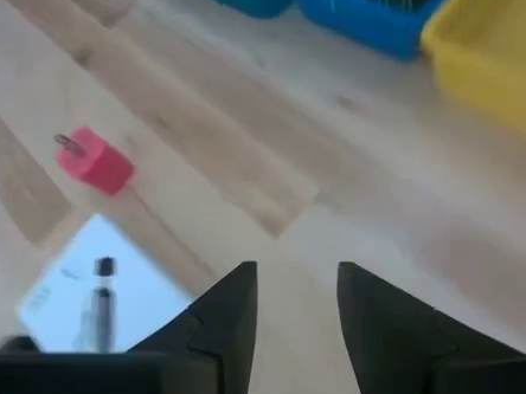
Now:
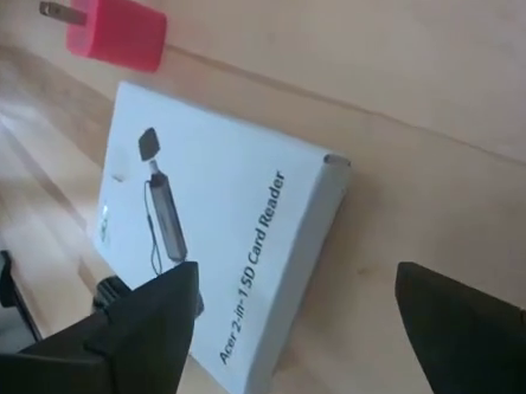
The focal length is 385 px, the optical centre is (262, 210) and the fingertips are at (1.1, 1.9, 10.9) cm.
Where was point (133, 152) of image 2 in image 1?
[90, 264]
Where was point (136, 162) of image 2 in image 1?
[89, 272]
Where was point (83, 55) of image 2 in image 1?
[75, 175]
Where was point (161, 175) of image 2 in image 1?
[111, 291]
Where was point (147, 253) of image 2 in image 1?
[72, 336]
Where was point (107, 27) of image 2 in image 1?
[100, 166]
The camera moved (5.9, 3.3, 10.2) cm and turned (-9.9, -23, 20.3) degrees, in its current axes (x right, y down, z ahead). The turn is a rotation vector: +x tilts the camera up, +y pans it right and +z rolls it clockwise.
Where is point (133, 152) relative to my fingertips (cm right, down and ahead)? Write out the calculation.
Same point in image 1: (90, 264)
Lens distortion: small
With the camera's turn undone = (90, 264) rotated by (9.9, 23, -20.3) degrees = (268, 221)
Disparity in x = 268 − 133 = 135 px
Pixels from centre = 268 − 262 = 6 px
Depth = (focal length × move right − pixels from centre × move ahead) ÷ disparity = (385 × 5.9 − 6 × 10.2) ÷ 135 = (2271.5 − 61.2) ÷ 135 = 2210.3 ÷ 135 = 16.4 cm
Right of the camera = (x − centre x) × depth ÷ focal length = (133 − 262) × 16.4 ÷ 385 = -5.5 cm
Down from the camera = (y − centre y) × depth ÷ focal length = (152 − 210) × 16.4 ÷ 385 = -2.5 cm
From the fingertips = (right, down, depth) − fingertips = (-5.5, -2.5, 16.4) − (1.1, 1.9, 10.9) = (-6.6, -4.4, 5.5) cm
Between the fingers? no
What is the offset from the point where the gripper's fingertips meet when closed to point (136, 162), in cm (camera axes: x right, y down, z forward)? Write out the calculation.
Same point in image 1: (89, 272)
Lens distortion: small
With the camera's turn undone = (89, 272) rotated by (9.9, 23, -20.3) degrees = (270, 228)
Disparity in x = 270 − 136 = 134 px
Pixels from centre = 270 − 262 = 8 px
Depth = (focal length × move right − pixels from centre × move ahead) ÷ disparity = (385 × 5.9 − 8 × 10.2) ÷ 134 = (2271.5 − 81.6) ÷ 134 = 2189.9 ÷ 134 = 16.3 cm
Right of the camera = (x − centre x) × depth ÷ focal length = (136 − 262) × 16.3 ÷ 385 = -5.3 cm
Down from the camera = (y − centre y) × depth ÷ focal length = (162 − 210) × 16.3 ÷ 385 = -2.0 cm
From the fingertips = (right, down, depth) − fingertips = (-5.3, -2.0, 16.3) − (1.1, 1.9, 10.9) = (-6.4, -3.9, 5.4) cm
Between the fingers? no
